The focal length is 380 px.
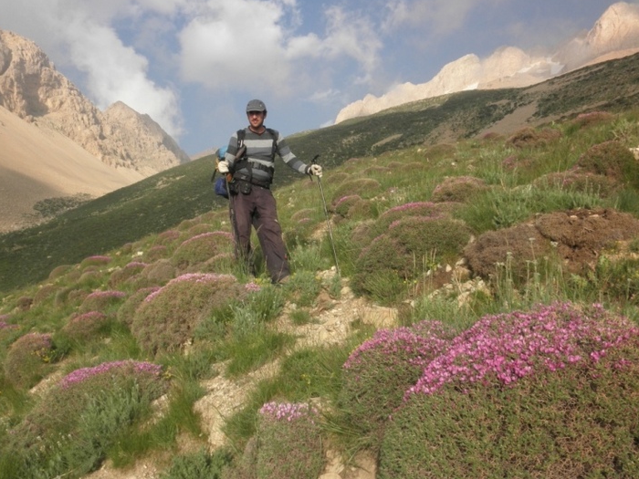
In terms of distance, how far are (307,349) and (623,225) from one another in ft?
11.8

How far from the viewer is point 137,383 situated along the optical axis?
14.5 ft

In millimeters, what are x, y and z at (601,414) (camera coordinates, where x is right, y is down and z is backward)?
(1266, 788, -1714)

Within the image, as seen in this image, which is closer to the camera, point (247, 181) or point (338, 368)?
point (338, 368)

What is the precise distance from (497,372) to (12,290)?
43185 mm

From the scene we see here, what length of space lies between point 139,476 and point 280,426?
153 centimetres

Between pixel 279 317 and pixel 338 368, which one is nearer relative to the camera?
pixel 338 368

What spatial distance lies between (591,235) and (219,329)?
4611mm

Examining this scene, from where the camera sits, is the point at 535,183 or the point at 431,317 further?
the point at 535,183

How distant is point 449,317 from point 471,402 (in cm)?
150

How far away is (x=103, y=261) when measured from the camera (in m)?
23.3

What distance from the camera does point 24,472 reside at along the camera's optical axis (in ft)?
11.9

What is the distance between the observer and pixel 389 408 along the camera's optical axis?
2752mm

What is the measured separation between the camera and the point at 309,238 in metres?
9.34

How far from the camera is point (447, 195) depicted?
769 centimetres

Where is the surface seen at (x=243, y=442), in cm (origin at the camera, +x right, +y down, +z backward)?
(-66, 175, -327)

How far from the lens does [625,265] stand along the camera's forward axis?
3.43 metres

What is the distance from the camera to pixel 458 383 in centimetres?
214

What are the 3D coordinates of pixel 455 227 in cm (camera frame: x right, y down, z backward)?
(193, -17, -541)

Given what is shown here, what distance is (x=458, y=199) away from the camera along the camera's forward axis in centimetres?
744

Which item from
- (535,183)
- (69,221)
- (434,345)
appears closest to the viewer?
(434,345)

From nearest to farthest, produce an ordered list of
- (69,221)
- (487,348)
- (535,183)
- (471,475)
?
(471,475), (487,348), (535,183), (69,221)

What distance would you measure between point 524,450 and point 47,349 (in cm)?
914
